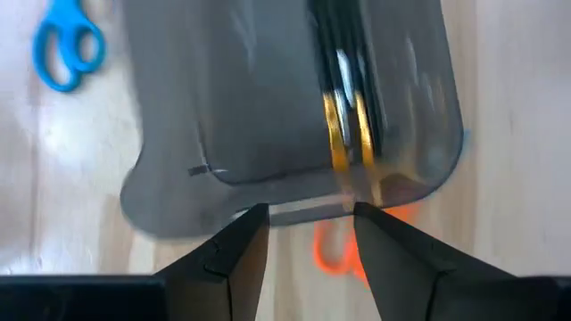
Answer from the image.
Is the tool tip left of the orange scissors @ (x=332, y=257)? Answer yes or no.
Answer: Yes
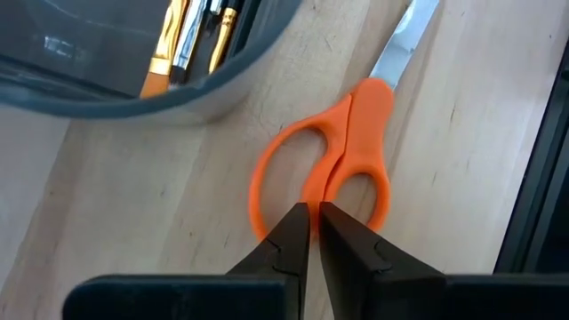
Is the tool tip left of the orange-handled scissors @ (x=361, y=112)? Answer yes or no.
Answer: Yes
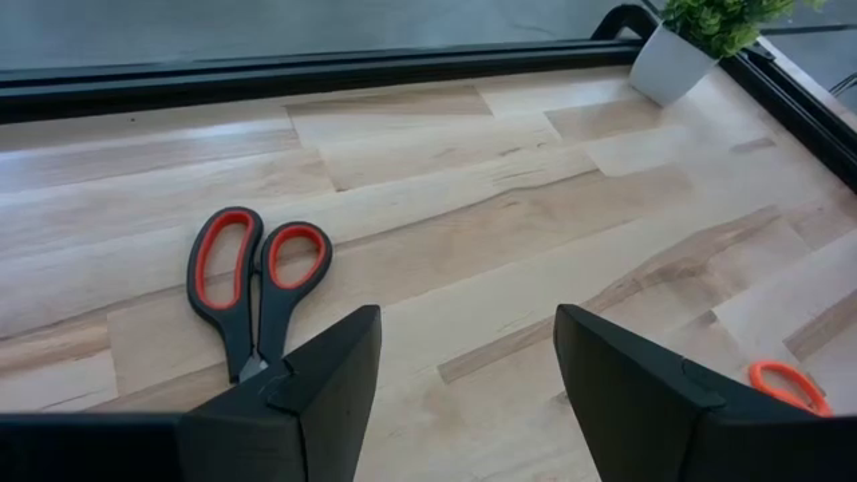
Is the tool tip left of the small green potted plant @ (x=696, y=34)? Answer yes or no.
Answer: Yes
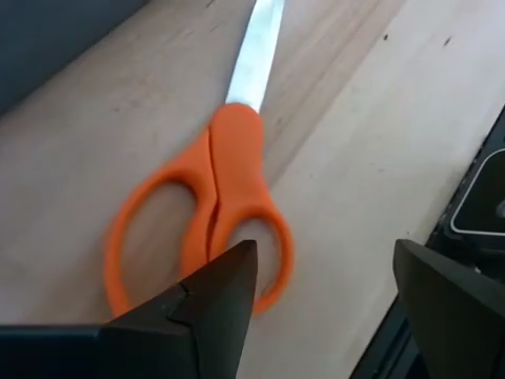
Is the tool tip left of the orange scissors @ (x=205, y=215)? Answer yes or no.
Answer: No
